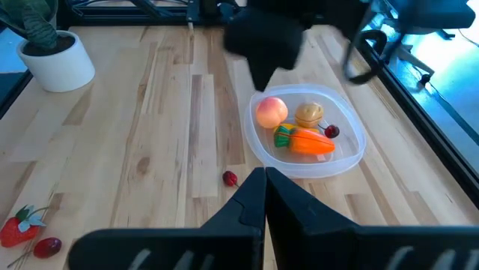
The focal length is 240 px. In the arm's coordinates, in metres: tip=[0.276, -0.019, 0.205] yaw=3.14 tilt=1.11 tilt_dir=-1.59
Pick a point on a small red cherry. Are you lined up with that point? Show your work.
Small red cherry: at (230, 179)
Where the gripper would land if lowered straight down: below the picture
Offset right in the picture: about -0.019 m
Offset up in the picture: about 0.125 m
Picture right, in the arm's axes = (cos(yaw), sin(yaw)) = (cos(3.14), sin(3.14)) = (-1.000, 0.002)
Picture up, in the arm's axes = (-sin(yaw), cos(yaw)) = (-0.002, -1.000)
Move = offset right * picture right + offset up * picture up = -0.019 * (-1.000, 0.002) + 0.125 * (-0.002, -1.000) = (0.019, -0.125) m
New position = tip + move = (0.276, -0.019) + (0.019, -0.125) = (0.295, -0.144) m
Distance to move = sqrt(0.019^2 + (-0.125)^2) = 0.126 m
Lined up (within 0.02 m)? 0.126 >= 0.02, so no
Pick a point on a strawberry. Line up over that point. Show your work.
Strawberry: at (20, 229)
Where the gripper would land if lowered straight down: below the picture
Offset right in the picture: about -0.253 m
Offset up in the picture: about 0.048 m
Picture right, in the arm's axes = (cos(yaw), sin(yaw)) = (cos(3.14), sin(3.14)) = (-1.000, 0.002)
Picture up, in the arm's axes = (-sin(yaw), cos(yaw)) = (-0.002, -1.000)
Move = offset right * picture right + offset up * picture up = -0.253 * (-1.000, 0.002) + 0.048 * (-0.002, -1.000) = (0.253, -0.049) m
New position = tip + move = (0.276, -0.019) + (0.253, -0.049) = (0.529, -0.068) m
Distance to move = sqrt(0.253^2 + (-0.049)^2) = 0.258 m
Lined up before the move (within 0.02 m)? 0.258 >= 0.02, so no
